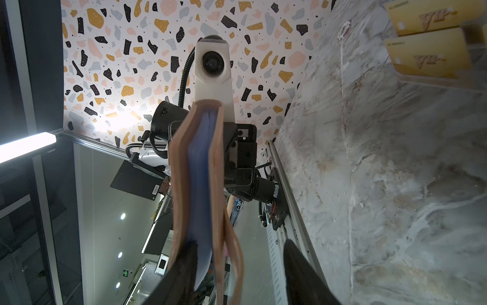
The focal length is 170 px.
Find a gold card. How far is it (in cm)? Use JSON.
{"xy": [427, 54], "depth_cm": 16.7}
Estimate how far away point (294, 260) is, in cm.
7.7
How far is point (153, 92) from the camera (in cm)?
73.7
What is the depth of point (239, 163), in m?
0.208
